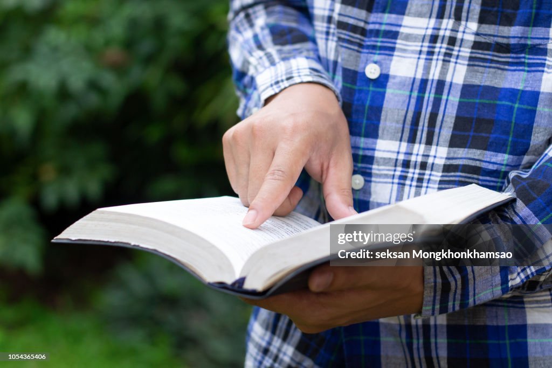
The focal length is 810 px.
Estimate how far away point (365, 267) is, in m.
0.496
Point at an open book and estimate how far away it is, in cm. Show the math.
Position in the image: (261, 247)
Opposite edges: (52, 240), (509, 198)
Size in the image = √((509 − 52)² + (240 − 198)²) = 459 px
Actual size ≈ 29.0 cm
Depth = focal length × actual size / size in the image = 810 × 29.0 / 459 = 51.2 cm
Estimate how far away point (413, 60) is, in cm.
59.6
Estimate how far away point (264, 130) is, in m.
0.579
